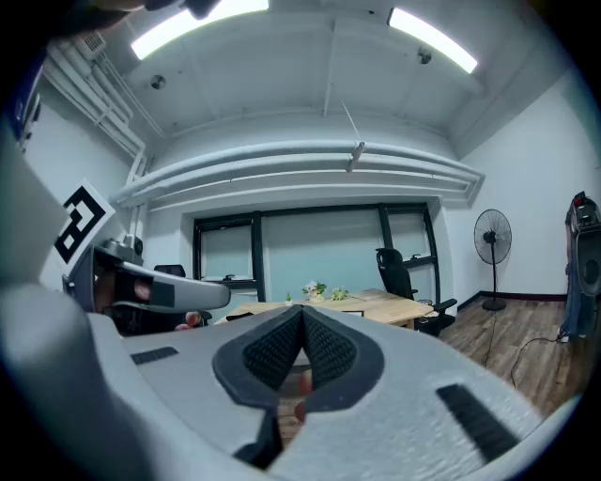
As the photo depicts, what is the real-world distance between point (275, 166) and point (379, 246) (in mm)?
1619

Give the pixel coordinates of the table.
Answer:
(376, 306)

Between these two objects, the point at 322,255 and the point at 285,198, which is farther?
the point at 322,255

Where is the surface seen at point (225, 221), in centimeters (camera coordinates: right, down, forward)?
(-100.3, -21.3, 171.5)

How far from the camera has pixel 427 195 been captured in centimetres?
156.4

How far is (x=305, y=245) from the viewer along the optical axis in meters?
1.774

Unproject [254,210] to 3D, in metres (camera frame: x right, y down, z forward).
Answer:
(-0.599, -0.336, 1.716)

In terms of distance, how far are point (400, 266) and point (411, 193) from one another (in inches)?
49.70

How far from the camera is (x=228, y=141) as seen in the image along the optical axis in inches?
61.31

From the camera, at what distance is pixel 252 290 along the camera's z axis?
1.621 meters

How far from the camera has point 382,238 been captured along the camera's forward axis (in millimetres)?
1798

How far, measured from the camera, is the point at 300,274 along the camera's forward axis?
1.714 meters

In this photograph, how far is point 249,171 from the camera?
123.4 centimetres

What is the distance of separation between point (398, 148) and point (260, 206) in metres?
1.568

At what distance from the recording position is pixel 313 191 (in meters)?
1.520

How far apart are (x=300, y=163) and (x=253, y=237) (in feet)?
3.305

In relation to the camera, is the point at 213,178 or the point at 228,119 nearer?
the point at 213,178

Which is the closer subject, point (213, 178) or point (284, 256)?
point (213, 178)
